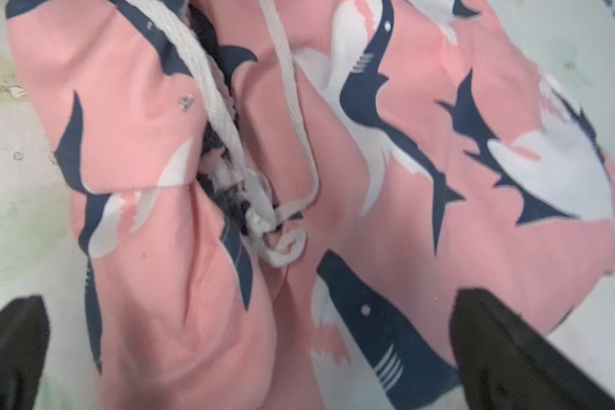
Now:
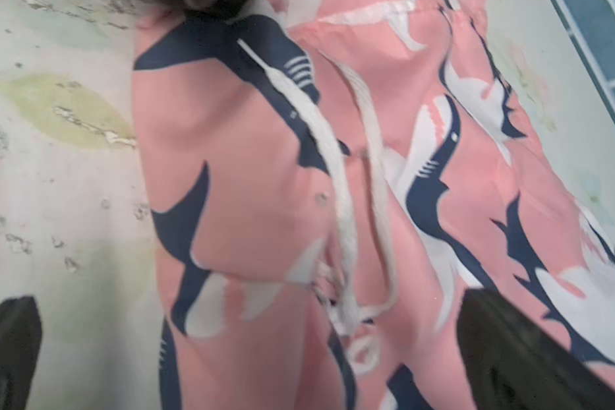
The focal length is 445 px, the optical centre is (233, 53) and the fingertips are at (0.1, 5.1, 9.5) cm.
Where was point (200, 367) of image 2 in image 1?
[107, 283]
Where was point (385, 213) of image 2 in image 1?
[298, 110]
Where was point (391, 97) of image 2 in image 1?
out of view
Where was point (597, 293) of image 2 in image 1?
[554, 153]
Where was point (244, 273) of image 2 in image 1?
[126, 188]
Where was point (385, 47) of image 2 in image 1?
out of view
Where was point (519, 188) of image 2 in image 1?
[470, 66]
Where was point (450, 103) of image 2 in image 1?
out of view
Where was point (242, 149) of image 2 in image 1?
[105, 70]
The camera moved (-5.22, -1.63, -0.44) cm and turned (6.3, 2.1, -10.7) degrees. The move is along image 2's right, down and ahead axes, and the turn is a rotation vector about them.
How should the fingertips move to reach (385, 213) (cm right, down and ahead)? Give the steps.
Same point in image 1: (298, 110)
Lens distortion: small
Without the rotation = (298, 110) rotated by (-6.3, -2.1, 10.7) degrees = (266, 170)
Disparity in x = 266 - 385 = -119 px
Pixels from centre = 266 - 233 = 33 px
Depth = (focal length * move right - pixels from centre * move ahead) / disparity = (445 * (-5.22) - 33 * (-0.44)) / (-119) = (-2322.9 - (-14.52)) / (-119) = -2308.38 / (-119) = 19.4 cm
Right of the camera ≈ 6.6 cm
Down from the camera ≈ 6.5 cm
Offset = (right, down, depth) - fingertips = (6.6, 6.5, 19.4) - (0.1, 5.1, 9.5) = (6.5, 1.4, 9.9) cm
Between the fingers? no
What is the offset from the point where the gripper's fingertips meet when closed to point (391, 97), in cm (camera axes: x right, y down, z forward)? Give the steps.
Same point in image 1: out of view, so can't triangulate
Depth ≈ 24.2 cm
Right of the camera ≈ 8.6 cm
Down from the camera ≈ 2.2 cm
Offset = (right, down, depth) - fingertips = (8.6, 2.2, 24.2) - (0.1, 5.1, 9.5) = (8.5, -2.9, 14.7) cm
Between the fingers? no
